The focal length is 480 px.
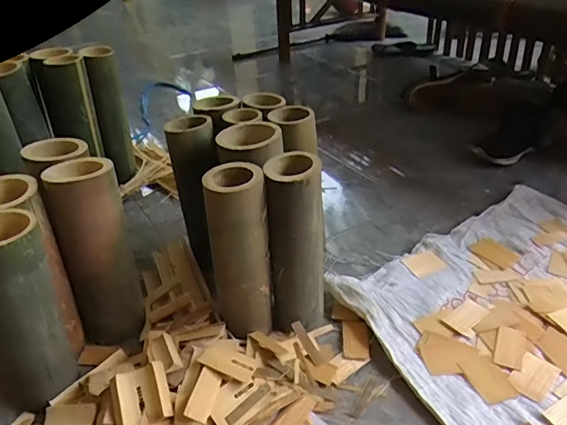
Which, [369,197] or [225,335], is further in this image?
[369,197]

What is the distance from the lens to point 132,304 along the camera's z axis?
2.398 feet

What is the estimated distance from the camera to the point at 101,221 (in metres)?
0.658

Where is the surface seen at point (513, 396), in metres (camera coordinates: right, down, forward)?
(0.313, 0.251, 0.654)

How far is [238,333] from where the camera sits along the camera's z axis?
72.5 centimetres

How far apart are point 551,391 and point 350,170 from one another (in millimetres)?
705

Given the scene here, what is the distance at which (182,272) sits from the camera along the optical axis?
0.869 meters

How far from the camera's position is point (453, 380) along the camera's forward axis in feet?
2.202

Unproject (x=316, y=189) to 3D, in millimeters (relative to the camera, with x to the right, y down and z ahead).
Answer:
(44, -32, 646)

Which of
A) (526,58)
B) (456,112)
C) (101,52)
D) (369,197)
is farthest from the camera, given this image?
(526,58)

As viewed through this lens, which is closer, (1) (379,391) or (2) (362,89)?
(1) (379,391)

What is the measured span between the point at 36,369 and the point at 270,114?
21.63 inches

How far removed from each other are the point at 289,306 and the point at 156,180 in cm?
58.2

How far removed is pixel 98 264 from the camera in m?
0.682

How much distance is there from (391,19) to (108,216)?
2.234 meters

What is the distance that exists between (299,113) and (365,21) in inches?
66.16

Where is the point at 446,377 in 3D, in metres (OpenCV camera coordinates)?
(0.229, 0.233, 0.677)

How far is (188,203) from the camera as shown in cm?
84.8

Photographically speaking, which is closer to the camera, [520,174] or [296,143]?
[296,143]

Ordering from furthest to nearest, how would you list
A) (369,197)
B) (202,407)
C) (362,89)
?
1. (362,89)
2. (369,197)
3. (202,407)

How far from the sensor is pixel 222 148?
2.380ft

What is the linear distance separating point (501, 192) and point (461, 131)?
0.324m

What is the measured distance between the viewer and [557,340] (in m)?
0.726
